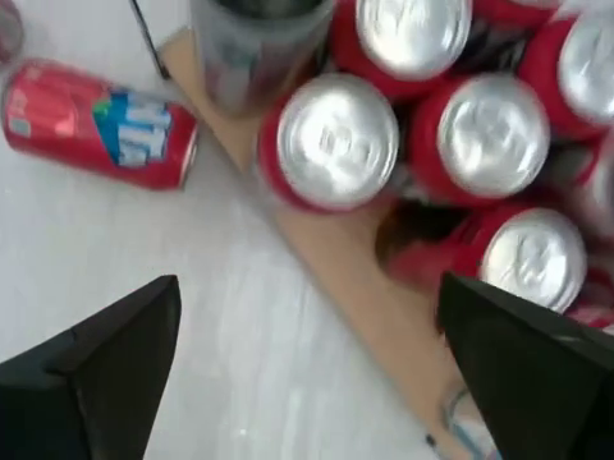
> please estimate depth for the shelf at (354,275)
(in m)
0.322
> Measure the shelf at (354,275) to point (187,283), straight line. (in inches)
5.3
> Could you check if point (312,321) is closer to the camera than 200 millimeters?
Nope.
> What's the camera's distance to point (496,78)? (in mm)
200
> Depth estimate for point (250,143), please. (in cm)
29.7
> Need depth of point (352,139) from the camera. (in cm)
18.5
